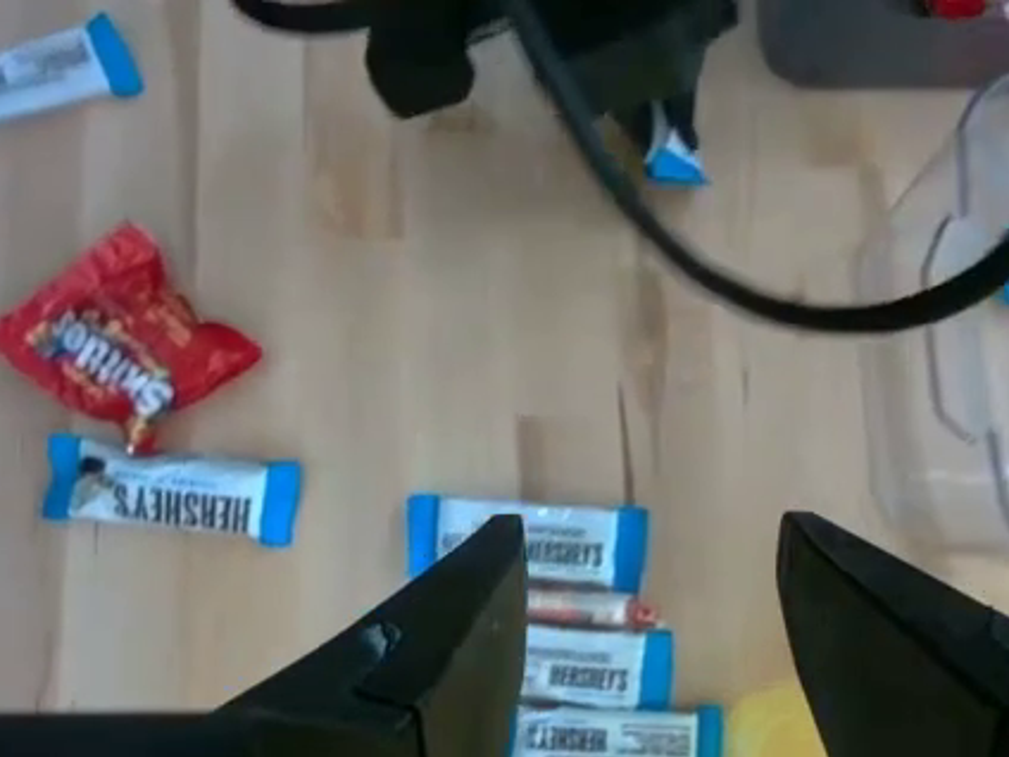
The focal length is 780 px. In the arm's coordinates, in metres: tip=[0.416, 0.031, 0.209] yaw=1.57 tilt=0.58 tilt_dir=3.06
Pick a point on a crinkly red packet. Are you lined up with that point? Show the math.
Crinkly red packet: pixel (110, 341)
Where the gripper would land: (603, 579)
Offset right in the image ~ -0.192 m
Offset up in the image ~ 0.090 m
Image right, in the arm's axes = (cos(yaw), sin(yaw)) = (cos(1.57), sin(1.57)) = (0.001, 1.000)
Image up, in the arm's axes = (-sin(yaw), cos(yaw)) = (-1.000, 0.001)
Move = offset right * image right + offset up * image up = -0.192 * (0.001, 1.000) + 0.090 * (-1.000, 0.001) = (-0.090, -0.192) m
Goal = tip + move = (0.416, 0.031) + (-0.090, -0.192) = (0.326, -0.161) m
Length of the move = sqrt((-0.090)**2 + (-0.192)**2) = 0.212 m
Lined up (within 0.02 m)? 0.212 >= 0.02, so no
